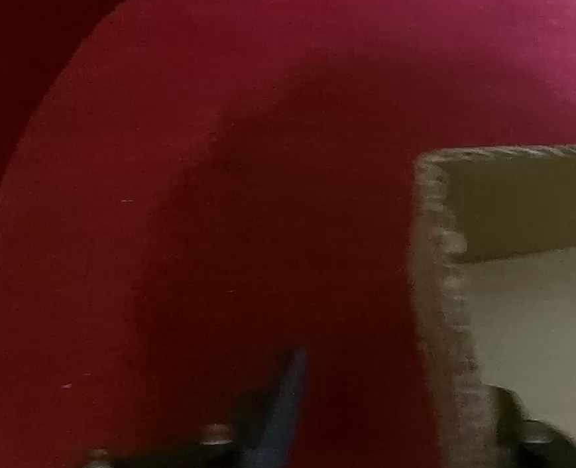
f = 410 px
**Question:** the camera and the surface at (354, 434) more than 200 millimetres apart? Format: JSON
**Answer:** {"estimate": false}

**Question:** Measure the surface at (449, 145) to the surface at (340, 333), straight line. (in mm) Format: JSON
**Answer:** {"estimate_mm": 94}

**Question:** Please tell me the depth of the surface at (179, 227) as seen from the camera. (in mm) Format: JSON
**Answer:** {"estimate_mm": 176}

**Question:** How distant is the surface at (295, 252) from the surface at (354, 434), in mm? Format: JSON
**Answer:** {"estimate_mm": 71}

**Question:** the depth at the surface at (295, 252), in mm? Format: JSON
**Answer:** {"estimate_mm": 158}

